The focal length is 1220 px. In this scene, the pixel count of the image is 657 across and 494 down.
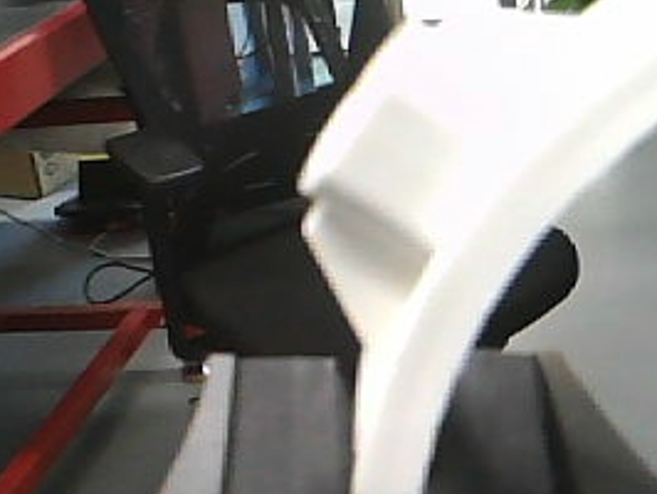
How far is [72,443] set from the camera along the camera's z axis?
2.16 m

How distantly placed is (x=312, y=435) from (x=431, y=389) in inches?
0.49

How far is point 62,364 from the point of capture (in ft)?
7.85

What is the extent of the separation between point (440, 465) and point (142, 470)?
2015 mm

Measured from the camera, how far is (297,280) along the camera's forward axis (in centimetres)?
170.5

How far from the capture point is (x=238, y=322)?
1622mm

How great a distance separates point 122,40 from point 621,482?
1.75m

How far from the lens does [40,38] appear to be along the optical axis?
1798mm

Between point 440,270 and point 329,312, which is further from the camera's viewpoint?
point 329,312

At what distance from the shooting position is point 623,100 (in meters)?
0.08

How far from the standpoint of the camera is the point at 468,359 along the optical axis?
0.322ft

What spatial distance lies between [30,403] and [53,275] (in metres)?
0.51

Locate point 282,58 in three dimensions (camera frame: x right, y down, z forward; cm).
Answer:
(-7.2, -29.7, 190.7)

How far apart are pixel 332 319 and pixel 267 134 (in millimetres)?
431

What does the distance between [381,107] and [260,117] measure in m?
1.81

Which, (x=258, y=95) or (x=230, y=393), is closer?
(x=230, y=393)

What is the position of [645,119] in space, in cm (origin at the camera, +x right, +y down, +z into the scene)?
(2.2, -0.9, 8.3)

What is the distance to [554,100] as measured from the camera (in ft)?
0.28

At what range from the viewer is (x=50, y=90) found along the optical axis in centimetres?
182.2

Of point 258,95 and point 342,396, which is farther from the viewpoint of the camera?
point 258,95

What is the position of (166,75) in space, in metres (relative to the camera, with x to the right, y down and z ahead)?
(-0.244, -0.259, 1.836)
